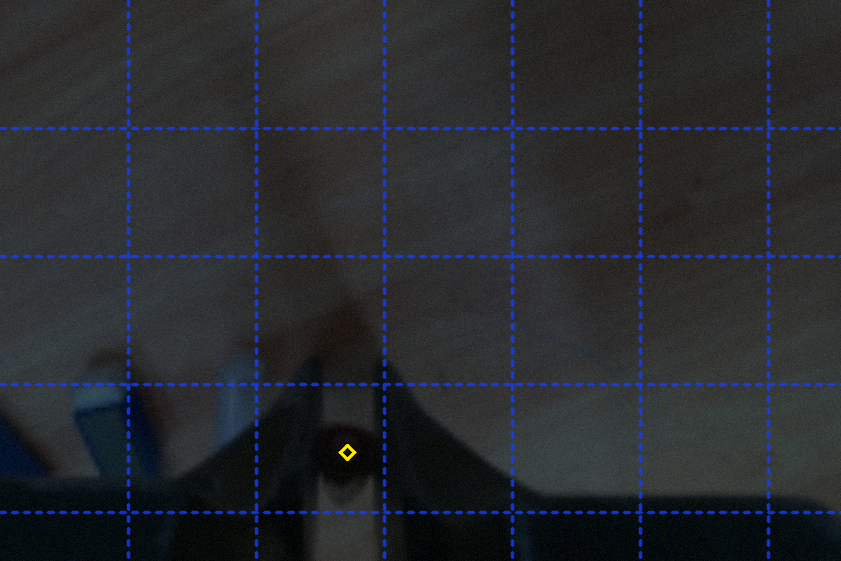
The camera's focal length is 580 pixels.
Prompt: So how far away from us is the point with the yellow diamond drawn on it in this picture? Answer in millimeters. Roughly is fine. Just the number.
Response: 123

